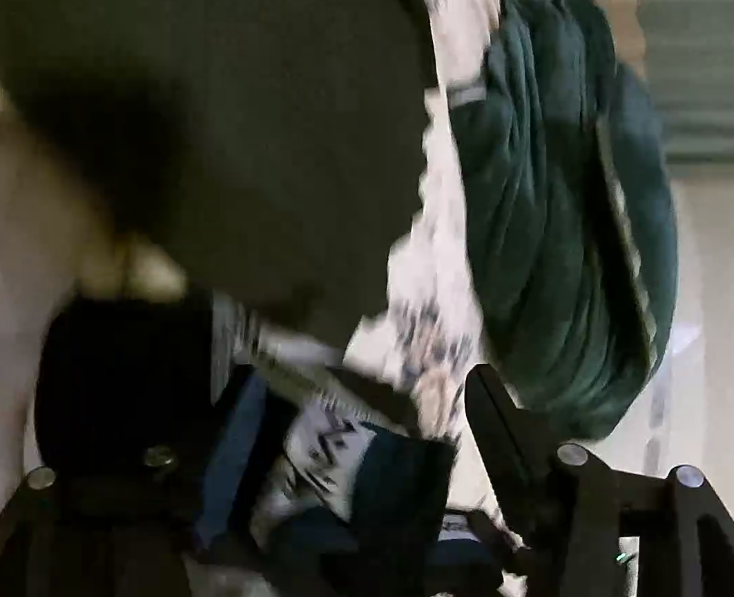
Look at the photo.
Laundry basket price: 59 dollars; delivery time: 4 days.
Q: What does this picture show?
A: It shows a close view of assorted, mostly dark fabric items, with black gripper parts along the bottom edge.
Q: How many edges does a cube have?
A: A cube has 12 edges.
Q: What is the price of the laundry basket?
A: The laundry basket costs 59 dollars.
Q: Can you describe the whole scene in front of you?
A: I see a jumble of fabric items, including a large dark piece, a bunched dark green one and a pale one with a printed pattern. Black and navy items lie near the dark gripper parts at the bottom of the view. The image is somewhat dim and blurry.
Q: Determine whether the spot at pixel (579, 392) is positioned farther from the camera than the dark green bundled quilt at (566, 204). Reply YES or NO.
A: YES
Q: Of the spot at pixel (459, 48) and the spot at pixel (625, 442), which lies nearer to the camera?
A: spot at pixel (459, 48)
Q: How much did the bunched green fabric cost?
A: I can't tell its price from the photo.
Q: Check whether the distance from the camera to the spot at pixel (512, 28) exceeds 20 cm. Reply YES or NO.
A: YES
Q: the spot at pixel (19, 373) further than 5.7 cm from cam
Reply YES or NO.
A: YES
